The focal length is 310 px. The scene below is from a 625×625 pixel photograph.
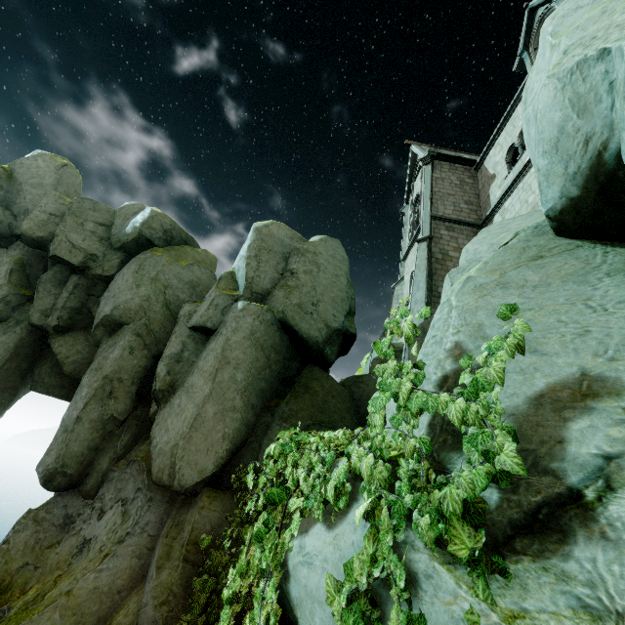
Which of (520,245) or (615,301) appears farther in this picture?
(520,245)

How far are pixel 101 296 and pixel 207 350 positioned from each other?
627 centimetres

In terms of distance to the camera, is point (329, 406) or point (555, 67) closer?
point (555, 67)

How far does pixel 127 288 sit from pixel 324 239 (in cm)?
708

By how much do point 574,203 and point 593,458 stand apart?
2.01 meters

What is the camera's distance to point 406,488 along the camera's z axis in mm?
2057

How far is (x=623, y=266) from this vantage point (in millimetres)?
2316

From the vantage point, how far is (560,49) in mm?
2635

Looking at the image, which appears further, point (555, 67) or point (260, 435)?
point (260, 435)

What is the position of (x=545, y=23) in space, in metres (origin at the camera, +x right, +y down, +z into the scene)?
(2.62, -3.25, 3.52)

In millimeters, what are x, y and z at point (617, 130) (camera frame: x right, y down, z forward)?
(2029, -1211, 2078)

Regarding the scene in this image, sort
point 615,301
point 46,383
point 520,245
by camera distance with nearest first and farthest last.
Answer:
point 615,301
point 520,245
point 46,383

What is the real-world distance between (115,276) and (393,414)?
464 inches

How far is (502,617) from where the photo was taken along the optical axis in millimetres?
1375

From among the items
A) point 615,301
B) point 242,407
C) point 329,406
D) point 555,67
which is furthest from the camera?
point 329,406

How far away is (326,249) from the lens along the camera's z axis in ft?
39.5

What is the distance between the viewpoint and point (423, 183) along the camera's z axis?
1917 centimetres

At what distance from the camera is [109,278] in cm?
1159

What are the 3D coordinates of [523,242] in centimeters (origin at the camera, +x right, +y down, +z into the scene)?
(207, -68, 306)

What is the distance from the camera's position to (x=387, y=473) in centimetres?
218

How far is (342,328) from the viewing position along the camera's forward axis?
10539mm

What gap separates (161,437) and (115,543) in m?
2.22

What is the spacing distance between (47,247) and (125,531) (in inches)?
432
